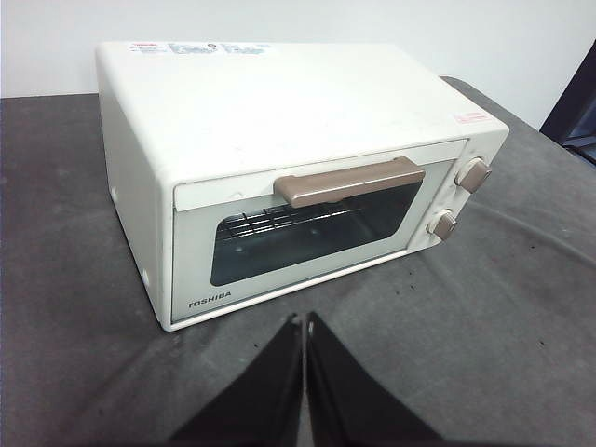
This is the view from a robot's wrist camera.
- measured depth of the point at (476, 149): 43.7 cm
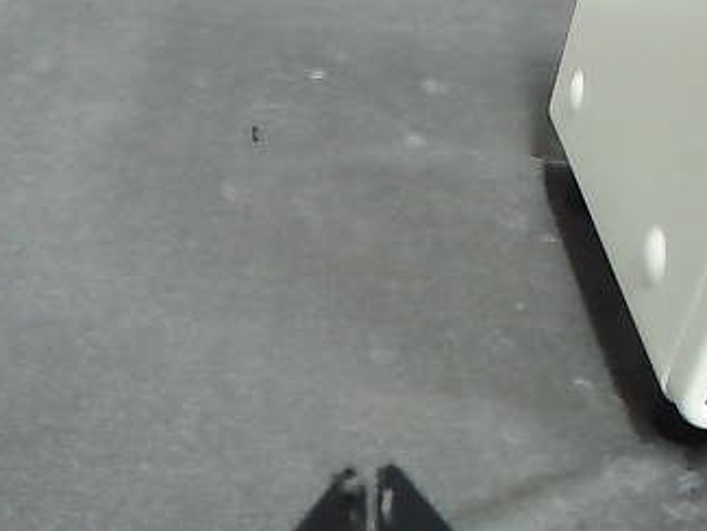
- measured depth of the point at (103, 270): 35.5 cm
